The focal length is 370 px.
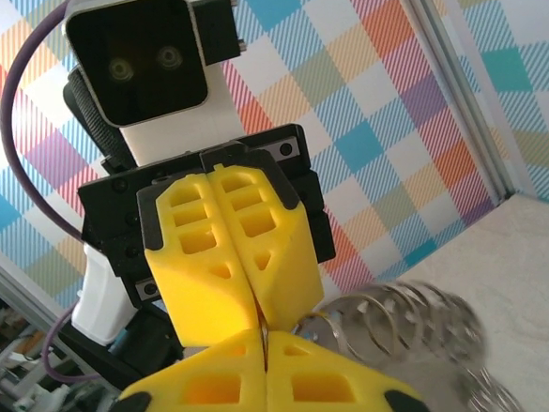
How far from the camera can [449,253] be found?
2.717 feet

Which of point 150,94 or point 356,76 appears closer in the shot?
point 150,94

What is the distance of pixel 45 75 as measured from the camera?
665 mm

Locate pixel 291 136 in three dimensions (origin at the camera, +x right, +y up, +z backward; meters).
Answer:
(0.008, 0.032, -0.169)

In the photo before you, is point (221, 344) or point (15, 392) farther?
point (15, 392)

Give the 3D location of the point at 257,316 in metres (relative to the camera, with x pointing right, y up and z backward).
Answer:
(-0.004, -0.027, -0.090)

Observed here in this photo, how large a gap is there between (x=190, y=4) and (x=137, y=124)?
4.7 centimetres

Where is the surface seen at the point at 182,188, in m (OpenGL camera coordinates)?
(-0.032, 0.006, -0.129)

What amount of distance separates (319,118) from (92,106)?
626 millimetres

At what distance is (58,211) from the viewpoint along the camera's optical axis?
2.410 feet

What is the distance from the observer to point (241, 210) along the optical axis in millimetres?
117

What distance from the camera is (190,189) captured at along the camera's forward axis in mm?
129

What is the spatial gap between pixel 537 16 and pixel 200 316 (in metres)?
0.705

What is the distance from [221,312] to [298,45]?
73.6cm

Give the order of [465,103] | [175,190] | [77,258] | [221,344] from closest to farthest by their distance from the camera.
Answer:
[221,344] → [175,190] → [77,258] → [465,103]

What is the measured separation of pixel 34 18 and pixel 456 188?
948 mm

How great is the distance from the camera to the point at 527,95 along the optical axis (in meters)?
0.681

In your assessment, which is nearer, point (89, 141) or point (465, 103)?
point (89, 141)

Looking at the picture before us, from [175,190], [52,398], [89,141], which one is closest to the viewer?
[175,190]

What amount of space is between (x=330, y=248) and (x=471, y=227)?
0.800m

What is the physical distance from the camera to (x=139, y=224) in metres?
0.151

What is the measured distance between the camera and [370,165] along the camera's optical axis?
0.838 meters

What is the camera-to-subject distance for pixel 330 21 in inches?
29.05
